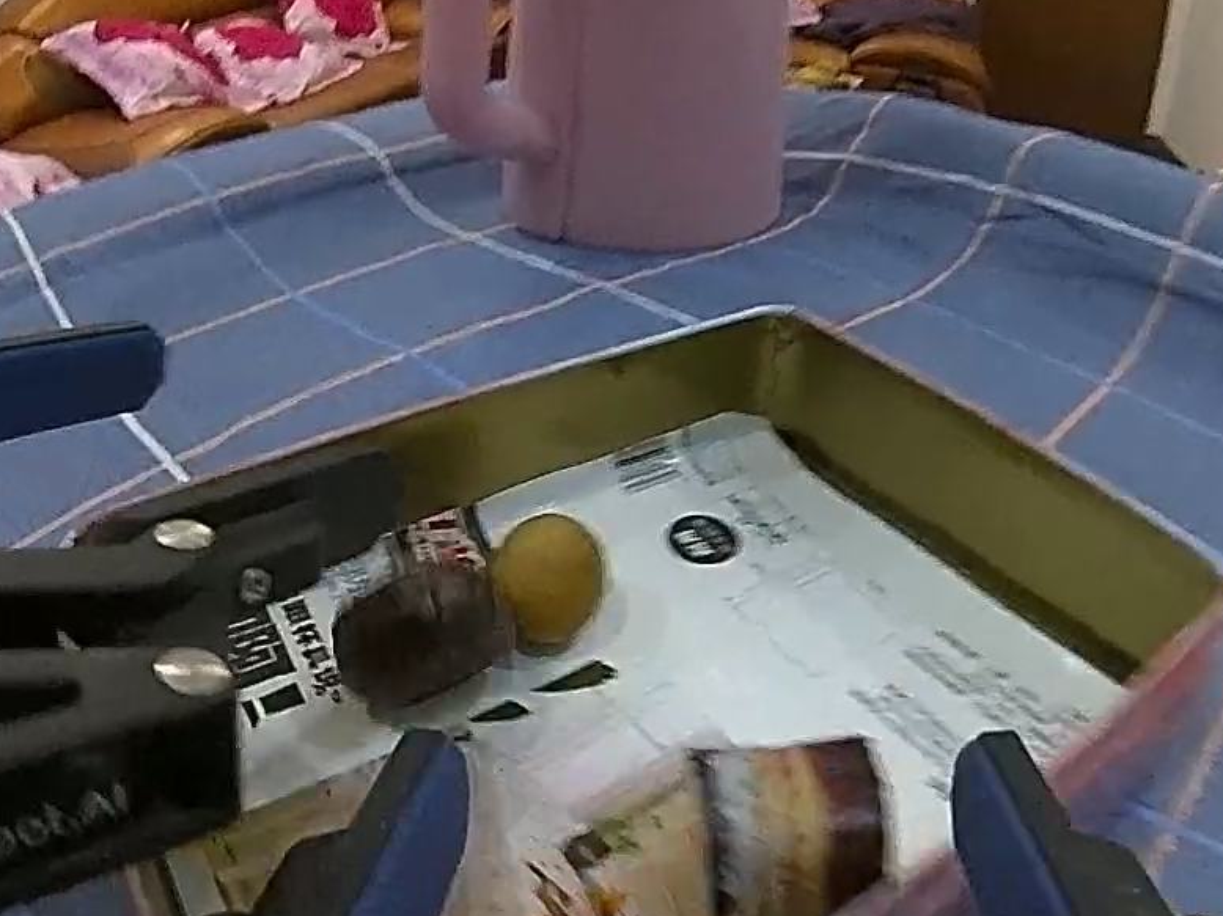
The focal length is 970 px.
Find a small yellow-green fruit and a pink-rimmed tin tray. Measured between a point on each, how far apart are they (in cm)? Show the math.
Small yellow-green fruit: at (549, 580), depth: about 20.4 cm
Pink-rimmed tin tray: at (1009, 501), depth: about 22.4 cm
Offset in the image plane: about 10.8 cm
Depth offset = 22.4 - 20.4 = 2.0 cm
Total distance = sqrt(offset in the image plane^2 + depth offset^2) = sqrt(10.8^2 + 2.0^2) = 11.0 cm
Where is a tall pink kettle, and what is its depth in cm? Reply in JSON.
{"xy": [632, 14], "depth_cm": 36.4}
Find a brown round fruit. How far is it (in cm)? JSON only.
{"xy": [420, 643], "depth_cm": 17.7}
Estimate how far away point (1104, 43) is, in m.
3.674
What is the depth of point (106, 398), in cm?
16.2
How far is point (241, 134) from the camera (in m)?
1.858
